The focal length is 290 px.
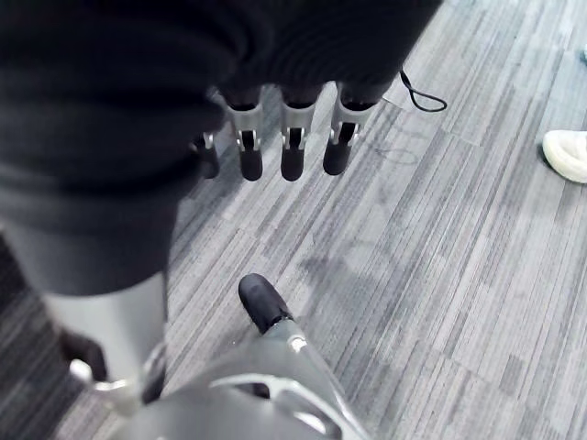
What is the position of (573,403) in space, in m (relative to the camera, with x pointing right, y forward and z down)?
(0.540, 0.531, 0.316)

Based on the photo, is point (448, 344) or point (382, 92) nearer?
point (382, 92)

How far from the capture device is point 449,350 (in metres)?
0.544

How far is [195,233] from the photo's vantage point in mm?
572

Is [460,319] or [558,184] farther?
[558,184]

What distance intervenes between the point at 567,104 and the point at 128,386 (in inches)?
42.64

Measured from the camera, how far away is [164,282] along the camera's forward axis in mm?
91

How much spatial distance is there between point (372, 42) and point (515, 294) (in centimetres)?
69.6

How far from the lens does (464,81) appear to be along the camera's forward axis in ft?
2.383

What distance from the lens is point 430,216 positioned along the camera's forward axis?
62.2cm

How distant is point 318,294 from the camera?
0.560m

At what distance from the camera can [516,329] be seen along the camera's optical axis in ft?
1.846

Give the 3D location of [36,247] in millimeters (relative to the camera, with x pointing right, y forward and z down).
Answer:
(-59, 68, 3)

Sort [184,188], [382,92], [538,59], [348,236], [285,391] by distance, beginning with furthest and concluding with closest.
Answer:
[538,59], [348,236], [285,391], [382,92], [184,188]

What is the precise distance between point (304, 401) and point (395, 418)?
416mm

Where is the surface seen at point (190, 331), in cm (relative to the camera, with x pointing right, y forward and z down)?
(-17.5, 52.1, 17.2)

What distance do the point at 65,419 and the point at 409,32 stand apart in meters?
0.659

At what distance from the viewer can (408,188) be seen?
25.08 inches

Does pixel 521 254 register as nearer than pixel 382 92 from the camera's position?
No

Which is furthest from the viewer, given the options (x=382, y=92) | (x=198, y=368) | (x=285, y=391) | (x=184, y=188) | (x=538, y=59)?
(x=538, y=59)

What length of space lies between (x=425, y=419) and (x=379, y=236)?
340mm

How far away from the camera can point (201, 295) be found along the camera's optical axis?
541 mm

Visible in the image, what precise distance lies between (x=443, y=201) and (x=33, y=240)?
2.299ft
